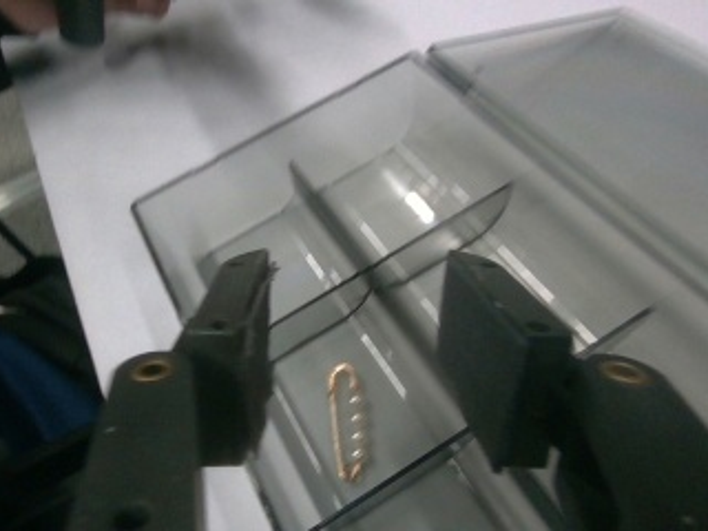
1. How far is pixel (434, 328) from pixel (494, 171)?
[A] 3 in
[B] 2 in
[A] 3 in
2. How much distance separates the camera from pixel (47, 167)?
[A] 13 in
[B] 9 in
[B] 9 in
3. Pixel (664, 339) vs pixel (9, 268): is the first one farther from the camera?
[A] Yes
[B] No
[B] No
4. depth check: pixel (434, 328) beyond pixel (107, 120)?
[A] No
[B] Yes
[A] No
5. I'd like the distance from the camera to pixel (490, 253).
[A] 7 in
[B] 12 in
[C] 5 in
[A] 7 in
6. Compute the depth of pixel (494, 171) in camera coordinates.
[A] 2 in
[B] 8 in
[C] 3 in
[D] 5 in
[B] 8 in
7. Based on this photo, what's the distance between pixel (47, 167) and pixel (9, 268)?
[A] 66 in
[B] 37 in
[B] 37 in
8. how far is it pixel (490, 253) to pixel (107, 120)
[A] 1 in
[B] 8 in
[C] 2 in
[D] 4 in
[B] 8 in
